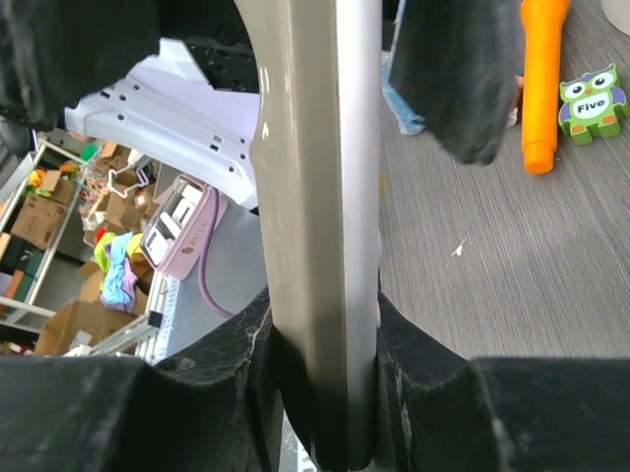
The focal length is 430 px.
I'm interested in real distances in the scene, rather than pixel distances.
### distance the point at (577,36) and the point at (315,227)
~50.2 cm

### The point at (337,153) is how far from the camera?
~7.3 cm

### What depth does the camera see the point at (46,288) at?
~344.9 cm

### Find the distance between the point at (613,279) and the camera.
~31.9 cm

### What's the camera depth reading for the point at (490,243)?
~40.9 cm

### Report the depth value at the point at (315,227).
~7.7 cm

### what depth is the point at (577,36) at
~43.7 cm

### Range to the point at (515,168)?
~42.3 cm

